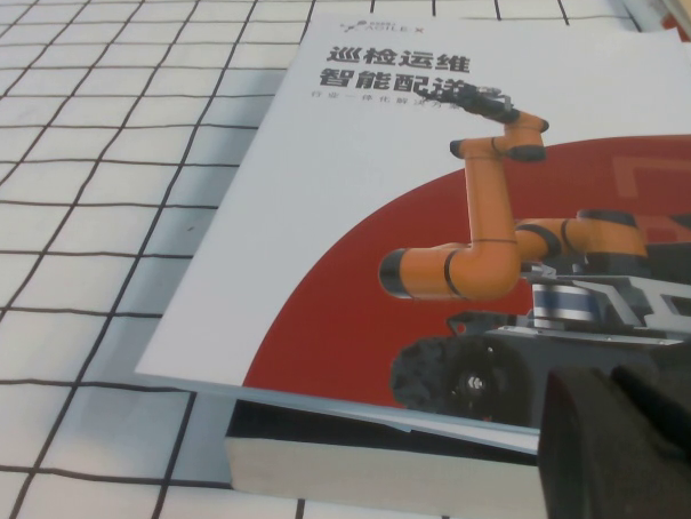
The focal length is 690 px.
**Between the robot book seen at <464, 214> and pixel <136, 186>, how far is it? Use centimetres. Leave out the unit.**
20.4

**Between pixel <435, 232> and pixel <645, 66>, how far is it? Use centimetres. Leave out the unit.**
17.8

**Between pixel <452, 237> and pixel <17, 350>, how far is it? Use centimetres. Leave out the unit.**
19.4

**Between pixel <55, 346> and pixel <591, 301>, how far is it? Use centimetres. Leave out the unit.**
22.1

